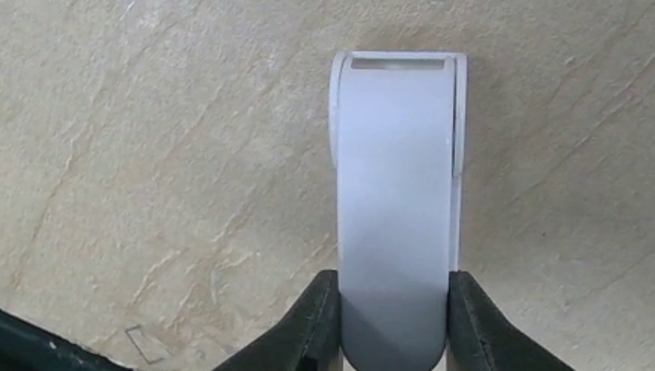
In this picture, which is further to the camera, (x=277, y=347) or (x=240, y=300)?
(x=240, y=300)

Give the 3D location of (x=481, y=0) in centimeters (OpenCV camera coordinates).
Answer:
(3.4, -4.0, 14.1)

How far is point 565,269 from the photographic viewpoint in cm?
15.8

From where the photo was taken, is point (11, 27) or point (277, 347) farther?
point (11, 27)

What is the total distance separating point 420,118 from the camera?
12.2 centimetres

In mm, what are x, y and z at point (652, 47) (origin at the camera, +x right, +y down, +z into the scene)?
(70, -30, 136)

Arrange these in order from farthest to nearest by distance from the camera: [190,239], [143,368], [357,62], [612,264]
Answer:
[143,368]
[190,239]
[612,264]
[357,62]

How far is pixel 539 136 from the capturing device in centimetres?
14.8

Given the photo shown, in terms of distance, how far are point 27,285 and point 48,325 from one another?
0.01 metres

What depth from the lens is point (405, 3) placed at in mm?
145

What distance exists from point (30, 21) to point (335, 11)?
2.95 inches

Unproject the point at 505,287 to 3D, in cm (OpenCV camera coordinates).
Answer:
(4.6, 2.6, 16.4)

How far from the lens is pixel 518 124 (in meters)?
0.15

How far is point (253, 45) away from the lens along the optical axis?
0.16m

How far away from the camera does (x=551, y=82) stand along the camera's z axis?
0.470 feet

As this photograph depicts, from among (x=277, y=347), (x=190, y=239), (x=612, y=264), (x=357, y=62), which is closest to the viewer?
(x=277, y=347)

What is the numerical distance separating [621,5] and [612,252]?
59mm

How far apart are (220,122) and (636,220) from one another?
10.4 cm

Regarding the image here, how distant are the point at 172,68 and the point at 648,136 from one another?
11.3cm

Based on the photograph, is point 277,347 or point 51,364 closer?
point 277,347

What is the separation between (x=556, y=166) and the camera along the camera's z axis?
0.15 meters

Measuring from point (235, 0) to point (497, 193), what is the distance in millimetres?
76

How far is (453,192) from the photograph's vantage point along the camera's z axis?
124 mm
